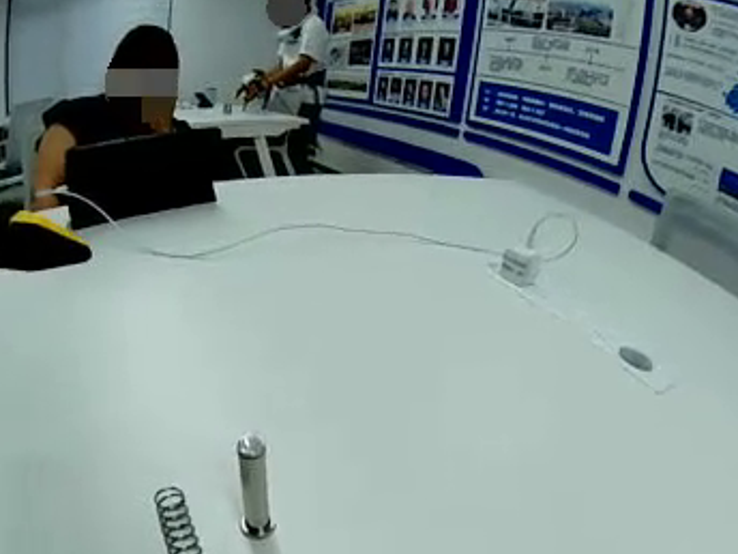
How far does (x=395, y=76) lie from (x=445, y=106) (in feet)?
2.166

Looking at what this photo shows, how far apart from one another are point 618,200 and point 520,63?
101.4cm

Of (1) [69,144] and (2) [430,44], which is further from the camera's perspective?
(2) [430,44]

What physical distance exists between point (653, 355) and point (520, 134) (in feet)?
7.868

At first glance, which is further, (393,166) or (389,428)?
(393,166)

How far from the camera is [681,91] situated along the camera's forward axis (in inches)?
63.11

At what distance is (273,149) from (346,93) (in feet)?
6.641

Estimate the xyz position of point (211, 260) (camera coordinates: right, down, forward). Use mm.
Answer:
(-168, -21, 465)

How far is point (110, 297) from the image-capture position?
37.3 cm

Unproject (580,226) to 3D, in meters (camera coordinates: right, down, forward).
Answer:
(0.433, -0.120, 0.863)

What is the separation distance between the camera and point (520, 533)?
198mm

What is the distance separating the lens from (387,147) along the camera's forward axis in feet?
12.207

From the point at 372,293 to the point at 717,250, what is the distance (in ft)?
2.788

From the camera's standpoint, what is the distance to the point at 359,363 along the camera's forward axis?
322 mm

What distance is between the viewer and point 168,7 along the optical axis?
3638 millimetres

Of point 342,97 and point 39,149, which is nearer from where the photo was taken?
point 39,149

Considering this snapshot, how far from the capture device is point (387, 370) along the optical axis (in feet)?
1.040

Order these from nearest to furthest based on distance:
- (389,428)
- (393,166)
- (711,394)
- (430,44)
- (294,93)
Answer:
1. (389,428)
2. (711,394)
3. (294,93)
4. (430,44)
5. (393,166)

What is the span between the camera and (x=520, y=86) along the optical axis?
2440mm

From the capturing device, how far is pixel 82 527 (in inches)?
6.41

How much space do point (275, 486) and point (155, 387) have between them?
116 millimetres

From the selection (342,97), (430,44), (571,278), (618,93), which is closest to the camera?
(571,278)

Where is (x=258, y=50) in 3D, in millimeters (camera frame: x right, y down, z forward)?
(-1115, -2465, 4295)
